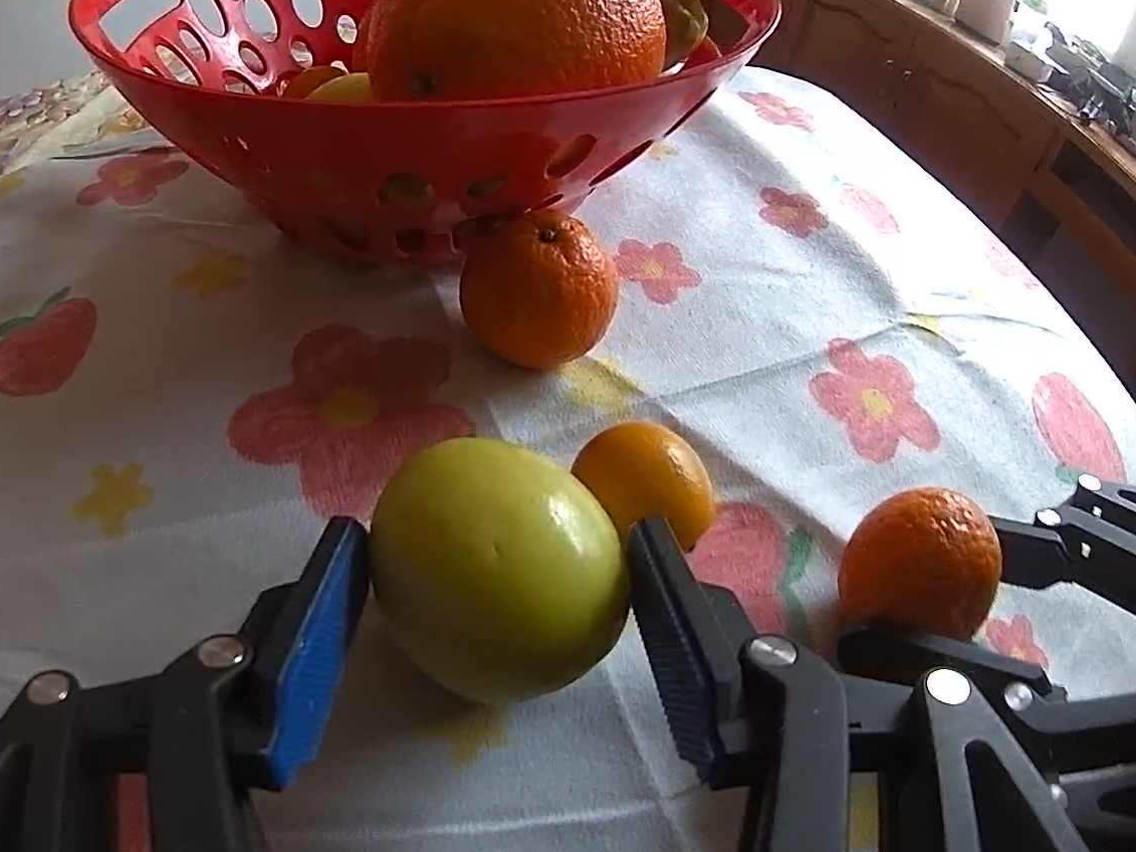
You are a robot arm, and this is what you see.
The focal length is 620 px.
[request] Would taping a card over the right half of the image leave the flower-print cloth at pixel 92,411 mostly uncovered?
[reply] yes
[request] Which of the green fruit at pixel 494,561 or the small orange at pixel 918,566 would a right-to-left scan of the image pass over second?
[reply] the green fruit
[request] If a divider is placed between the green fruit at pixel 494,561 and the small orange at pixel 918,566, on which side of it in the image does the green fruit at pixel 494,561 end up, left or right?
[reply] left
